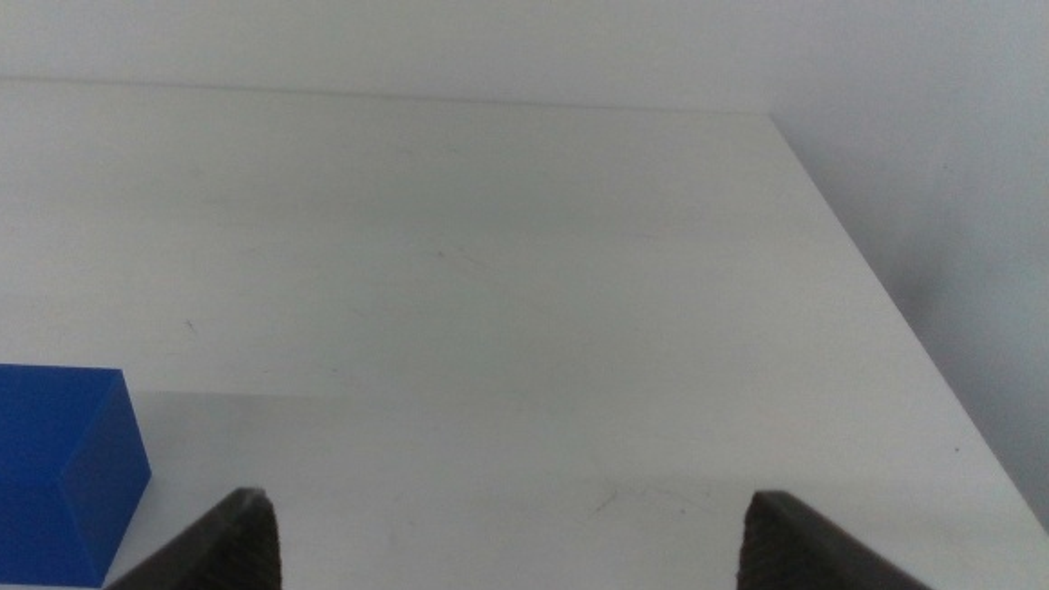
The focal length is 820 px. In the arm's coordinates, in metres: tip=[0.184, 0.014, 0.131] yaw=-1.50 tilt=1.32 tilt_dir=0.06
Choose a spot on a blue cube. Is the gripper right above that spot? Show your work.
Blue cube: pixel (24, 473)
Spot straight below the gripper: below the image
Gap right in the image ≈ -0.132 m
Gap up in the image ≈ 0.092 m
Image right, in the arm's axes = (cos(yaw), sin(yaw)) = (cos(-1.50), sin(-1.50)) = (0.071, -0.997)
Image up, in the arm's axes = (-sin(yaw), cos(yaw)) = (0.997, 0.071)
Move = gap right * image right + gap up * image up = -0.132 * (0.071, -0.997) + 0.092 * (0.997, 0.071) = (0.082, 0.138) m
Target = tip + move = (0.184, 0.014) + (0.082, 0.138) = (0.266, 0.152) m
Distance to move = sqrt(0.082^2 + 0.138^2) = 0.161 m
Lined up (within 0.02 m)? 0.161 >= 0.02, so no
